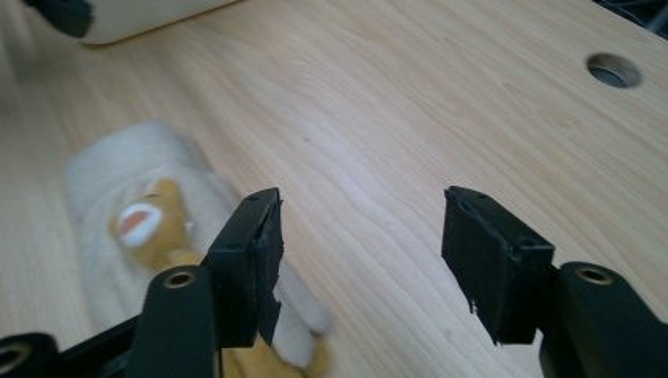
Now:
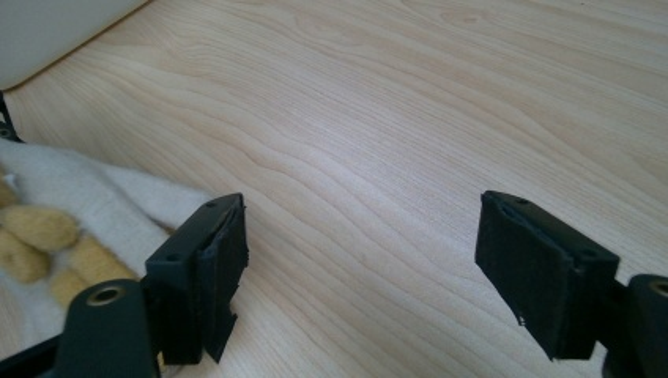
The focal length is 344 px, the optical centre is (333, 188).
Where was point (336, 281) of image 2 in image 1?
[421, 349]
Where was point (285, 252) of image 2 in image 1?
[376, 307]
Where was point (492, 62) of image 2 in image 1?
[580, 174]
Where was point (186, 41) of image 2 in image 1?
[290, 53]
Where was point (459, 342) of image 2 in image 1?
out of view
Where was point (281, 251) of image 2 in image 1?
[371, 304]
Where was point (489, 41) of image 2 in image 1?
[579, 152]
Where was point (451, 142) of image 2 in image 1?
hidden
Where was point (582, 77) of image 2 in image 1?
[658, 215]
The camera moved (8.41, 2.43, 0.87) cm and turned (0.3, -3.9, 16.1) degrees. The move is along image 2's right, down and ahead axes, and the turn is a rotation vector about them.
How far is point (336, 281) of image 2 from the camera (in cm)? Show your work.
Match in image 1: (421, 349)
Lens distortion: small
Without the rotation = (421, 349) rotated by (-0.3, 3.9, -16.1) degrees = (489, 320)
Parallax in x = 489 − 336 = 153 px
Pixels from centre = 489 − 333 = 156 px
Depth = (focal length × move right − pixels from centre × move ahead) / parallax = (344 × 8.41 − 156 × 0.87) / 153 = (2893.04 − 135.72) / 153 = 2757.32 / 153 = 18.0 cm
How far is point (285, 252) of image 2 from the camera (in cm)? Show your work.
Match in image 1: (376, 307)
Lens distortion: small
Without the rotation = (376, 307) rotated by (-0.3, 3.9, -16.1) degrees = (432, 291)
Parallax in x = 432 − 285 = 147 px
Pixels from centre = 432 − 333 = 99 px
Depth = (focal length × move right − pixels from centre × move ahead) / parallax = (344 × 8.41 − 99 × 0.87) / 147 = (2893.04 − 86.13) / 147 = 2806.91 / 147 = 19.1 cm
